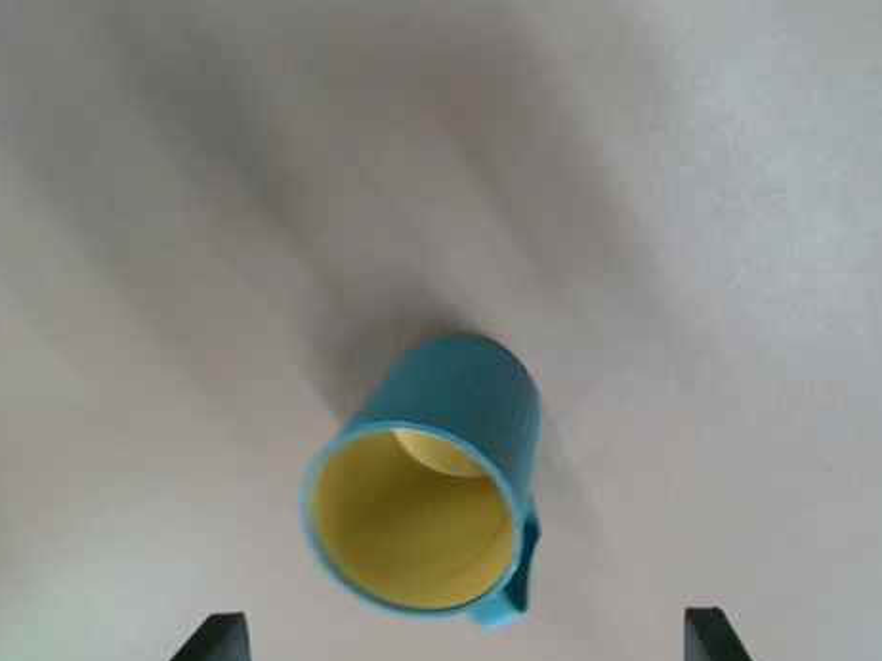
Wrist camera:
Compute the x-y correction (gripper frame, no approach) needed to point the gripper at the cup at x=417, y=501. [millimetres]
left by 31 mm, down by 24 mm
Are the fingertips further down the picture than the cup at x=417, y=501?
yes
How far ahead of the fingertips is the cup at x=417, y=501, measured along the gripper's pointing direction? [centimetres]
about 16 cm
